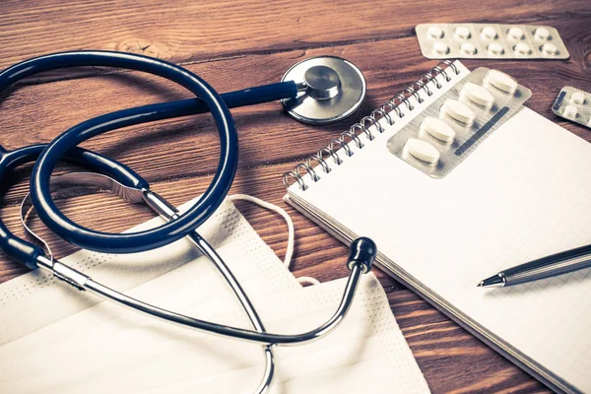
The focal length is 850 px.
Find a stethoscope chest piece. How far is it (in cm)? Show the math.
Pixel: (325, 90)
Endpoints: (282, 100), (364, 81)
Apparent span = √((364 − 282)² + (100 − 81)²) = 84 px
True span ≈ 4.7 cm
Distance from the camera = focal length × true span ÷ apparent span = 850 × 4.7 ÷ 84 = 47.6 cm
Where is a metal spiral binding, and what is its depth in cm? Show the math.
Pixel: (370, 123)
Endpoints: (286, 186), (453, 64)
Apparent span = √((453 − 286)² + (186 − 64)²) = 207 px
True span ≈ 11.1 cm
Distance from the camera = focal length × true span ÷ apparent span = 850 × 11.1 ÷ 207 = 45.6 cm
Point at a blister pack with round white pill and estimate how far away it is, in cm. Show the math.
Pixel: (490, 41)
Endpoints: (419, 39), (562, 43)
Apparent span = √((562 − 419)² + (43 − 39)²) = 143 px
True span ≈ 8.6 cm
Distance from the camera = focal length × true span ÷ apparent span = 850 × 8.6 ÷ 143 = 51.1 cm
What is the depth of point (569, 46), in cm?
51.5
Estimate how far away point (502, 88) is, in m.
0.47
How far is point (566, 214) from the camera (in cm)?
42.3
